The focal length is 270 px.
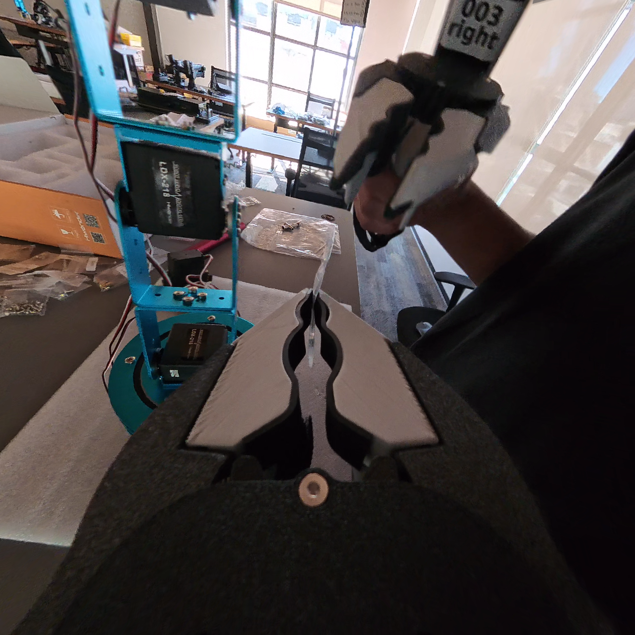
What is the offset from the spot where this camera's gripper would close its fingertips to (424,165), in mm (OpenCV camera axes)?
(50, -56, -29)

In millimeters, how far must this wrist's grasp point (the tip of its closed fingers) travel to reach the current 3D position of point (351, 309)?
272

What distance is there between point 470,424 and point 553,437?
0.161m

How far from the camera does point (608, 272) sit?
176 mm

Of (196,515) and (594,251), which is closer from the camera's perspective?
(196,515)

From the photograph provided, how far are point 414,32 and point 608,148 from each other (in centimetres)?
497.2

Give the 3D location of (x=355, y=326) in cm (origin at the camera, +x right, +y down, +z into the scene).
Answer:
(1.5, 0.4, 10.3)

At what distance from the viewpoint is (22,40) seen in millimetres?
3307

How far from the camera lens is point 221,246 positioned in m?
0.470

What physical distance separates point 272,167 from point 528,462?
4.620m

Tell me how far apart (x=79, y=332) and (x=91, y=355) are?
0.041 m

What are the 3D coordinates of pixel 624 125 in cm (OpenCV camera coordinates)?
(156.5, -97.6, 135.6)

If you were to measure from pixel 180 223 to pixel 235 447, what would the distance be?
12.0 cm

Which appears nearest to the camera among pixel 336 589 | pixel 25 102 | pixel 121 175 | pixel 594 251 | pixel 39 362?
pixel 336 589

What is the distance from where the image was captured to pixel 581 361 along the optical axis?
0.170 meters

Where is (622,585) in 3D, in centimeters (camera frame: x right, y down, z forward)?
(15.4, 13.6, 13.5)

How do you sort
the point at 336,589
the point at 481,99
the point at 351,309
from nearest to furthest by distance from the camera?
1. the point at 336,589
2. the point at 481,99
3. the point at 351,309

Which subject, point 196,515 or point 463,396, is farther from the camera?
point 463,396

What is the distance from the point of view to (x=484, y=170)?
233.9cm

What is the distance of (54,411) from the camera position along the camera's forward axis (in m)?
0.233

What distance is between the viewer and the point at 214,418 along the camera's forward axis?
6.9 cm

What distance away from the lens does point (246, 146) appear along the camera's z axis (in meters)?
2.112

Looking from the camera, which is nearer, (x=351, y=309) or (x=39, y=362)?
(x=39, y=362)

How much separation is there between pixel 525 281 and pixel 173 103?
124.34 inches

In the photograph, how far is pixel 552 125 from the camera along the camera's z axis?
5.776ft

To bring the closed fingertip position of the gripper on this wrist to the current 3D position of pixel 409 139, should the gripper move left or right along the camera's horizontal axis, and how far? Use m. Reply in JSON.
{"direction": "right", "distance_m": 0.062}

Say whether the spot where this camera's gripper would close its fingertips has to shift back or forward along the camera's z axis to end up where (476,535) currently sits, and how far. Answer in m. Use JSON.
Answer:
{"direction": "back", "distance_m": 0.107}
